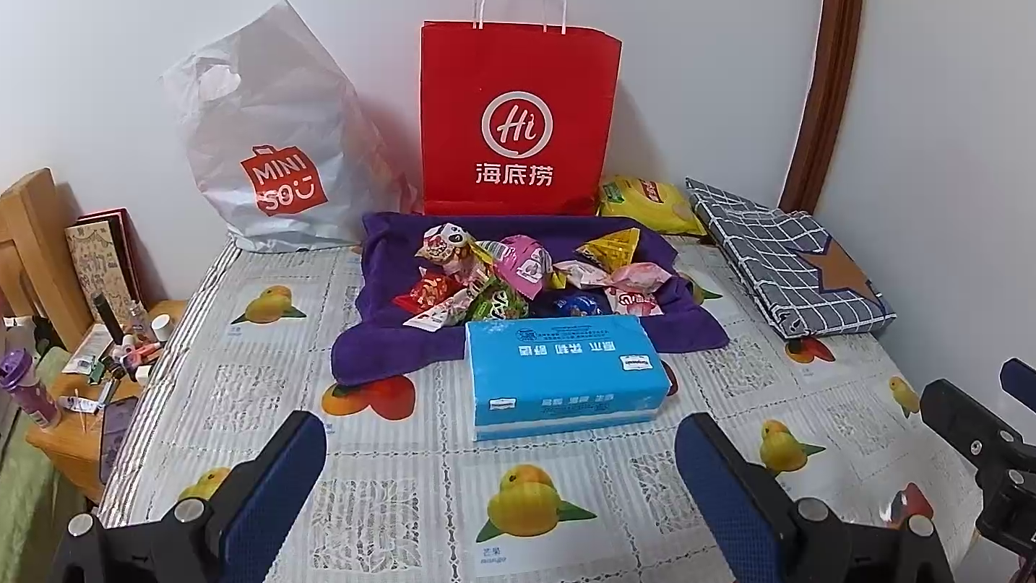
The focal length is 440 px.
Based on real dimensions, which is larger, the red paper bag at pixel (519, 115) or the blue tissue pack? the red paper bag
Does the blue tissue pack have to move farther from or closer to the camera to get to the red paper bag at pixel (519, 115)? farther
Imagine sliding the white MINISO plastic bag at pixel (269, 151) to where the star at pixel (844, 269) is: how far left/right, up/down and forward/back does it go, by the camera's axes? right 0.804 m, down 0.122 m, forward 0.114 m
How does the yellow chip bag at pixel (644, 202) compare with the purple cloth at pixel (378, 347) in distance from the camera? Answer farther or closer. farther
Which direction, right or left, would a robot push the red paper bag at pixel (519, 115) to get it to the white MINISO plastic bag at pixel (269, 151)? left
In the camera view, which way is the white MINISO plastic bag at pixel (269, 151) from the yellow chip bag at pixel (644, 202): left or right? left
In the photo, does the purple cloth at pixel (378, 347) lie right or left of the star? left
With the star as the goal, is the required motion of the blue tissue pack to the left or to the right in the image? right
